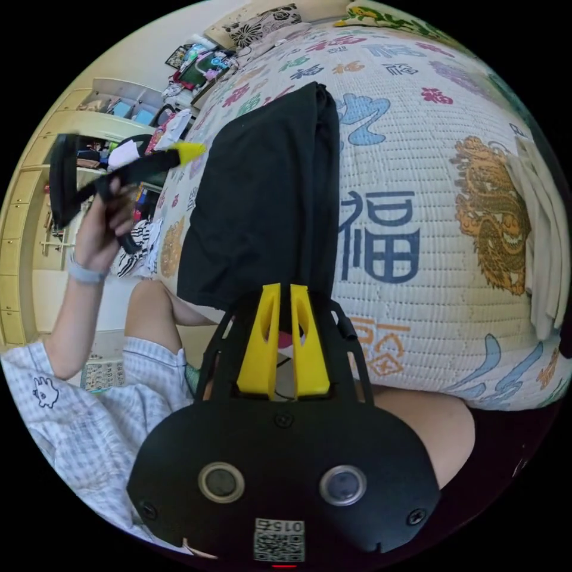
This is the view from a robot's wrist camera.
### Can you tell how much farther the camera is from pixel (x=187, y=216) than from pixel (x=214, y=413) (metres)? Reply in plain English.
0.313 m more distance.

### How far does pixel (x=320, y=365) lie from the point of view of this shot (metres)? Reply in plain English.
Depth: 0.067 m.

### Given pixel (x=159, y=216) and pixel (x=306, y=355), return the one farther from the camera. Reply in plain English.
Pixel (x=159, y=216) is more distant.

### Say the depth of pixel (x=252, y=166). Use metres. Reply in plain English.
Somewhere near 0.180 m.

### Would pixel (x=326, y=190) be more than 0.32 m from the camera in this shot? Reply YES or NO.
NO.

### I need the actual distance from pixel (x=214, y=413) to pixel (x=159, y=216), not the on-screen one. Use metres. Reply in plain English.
I get 0.801 m.

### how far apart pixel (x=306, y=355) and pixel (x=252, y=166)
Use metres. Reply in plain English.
It comes to 0.225 m.

